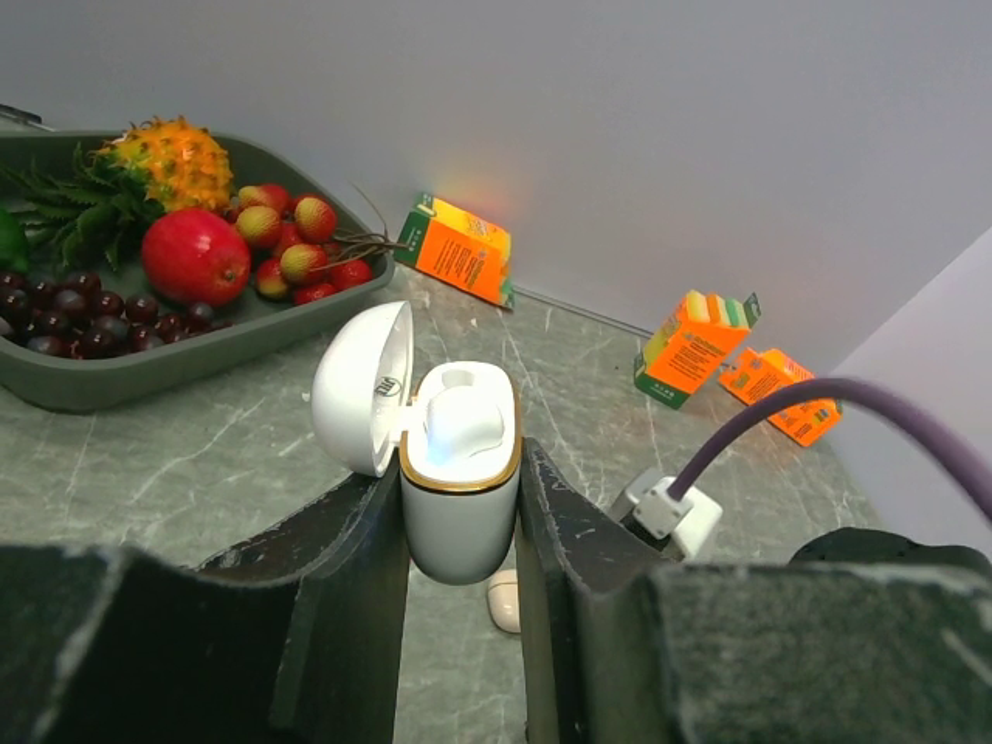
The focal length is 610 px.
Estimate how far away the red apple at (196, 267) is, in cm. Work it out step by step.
Actual span ~ 7.5 cm
Edge pixels: (196, 208), (196, 301)
Apparent span = 301 - 208 = 93 px
Distance = focal length * actual span / apparent span = 610 * 7.5 / 93 = 49.2 cm
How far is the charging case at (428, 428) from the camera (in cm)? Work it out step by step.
Actual span ~ 5.1 cm
Edge pixels: (346, 325), (512, 532)
Apparent span = sqrt((512 - 346)**2 + (532 - 325)**2) = 265 px
Distance = focal length * actual span / apparent span = 610 * 5.1 / 265 = 11.7 cm
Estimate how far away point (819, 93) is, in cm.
69.9
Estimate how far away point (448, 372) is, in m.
0.133
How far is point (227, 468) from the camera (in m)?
0.424
